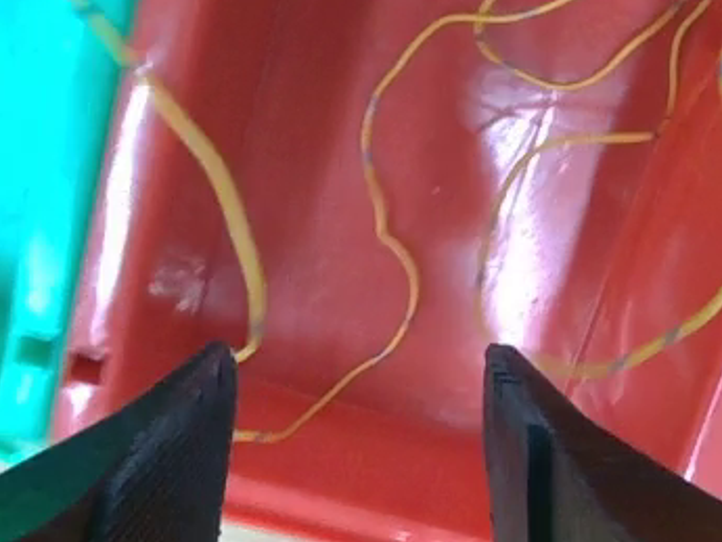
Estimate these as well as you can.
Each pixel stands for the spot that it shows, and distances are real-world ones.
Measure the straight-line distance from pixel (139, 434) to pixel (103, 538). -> 2.2cm
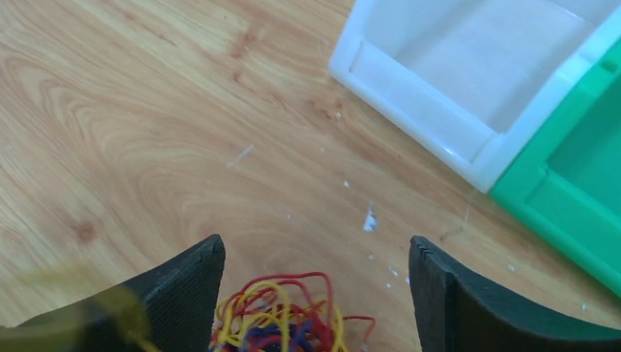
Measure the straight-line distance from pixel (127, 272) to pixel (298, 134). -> 13.2cm
